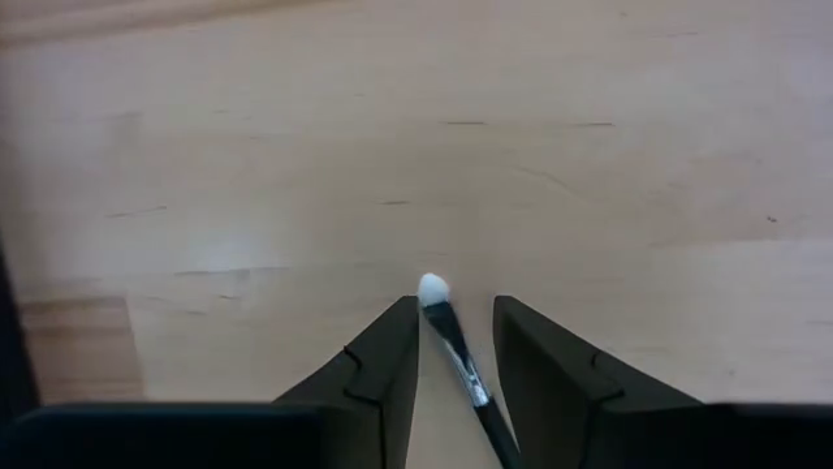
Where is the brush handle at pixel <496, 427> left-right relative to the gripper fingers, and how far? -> Right by 1.2cm.
